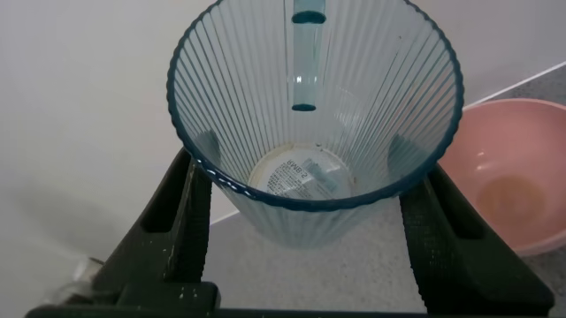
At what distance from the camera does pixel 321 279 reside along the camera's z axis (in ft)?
1.392

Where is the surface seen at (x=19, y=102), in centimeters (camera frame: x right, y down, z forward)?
(-34.8, -7.5, 38.2)

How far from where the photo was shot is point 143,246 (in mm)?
72

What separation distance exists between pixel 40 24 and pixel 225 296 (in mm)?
532

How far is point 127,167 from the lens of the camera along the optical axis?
0.479m

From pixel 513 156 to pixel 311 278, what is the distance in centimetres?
30.5

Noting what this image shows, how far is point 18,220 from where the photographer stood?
573 mm

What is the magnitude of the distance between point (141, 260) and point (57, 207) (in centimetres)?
61.8

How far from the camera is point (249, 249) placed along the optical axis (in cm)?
60.9

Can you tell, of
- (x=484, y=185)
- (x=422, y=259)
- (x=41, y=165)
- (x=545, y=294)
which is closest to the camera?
(x=545, y=294)

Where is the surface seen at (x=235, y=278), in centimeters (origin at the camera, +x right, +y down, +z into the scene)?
(-8.7, 25.1, 59.2)

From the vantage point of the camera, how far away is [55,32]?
32.0 cm

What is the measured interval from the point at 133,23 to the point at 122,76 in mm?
74

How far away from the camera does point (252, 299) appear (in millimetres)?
516

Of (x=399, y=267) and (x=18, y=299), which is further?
(x=18, y=299)

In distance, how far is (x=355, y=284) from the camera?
377mm

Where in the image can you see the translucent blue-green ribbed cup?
[314,124]

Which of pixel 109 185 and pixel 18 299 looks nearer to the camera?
pixel 109 185
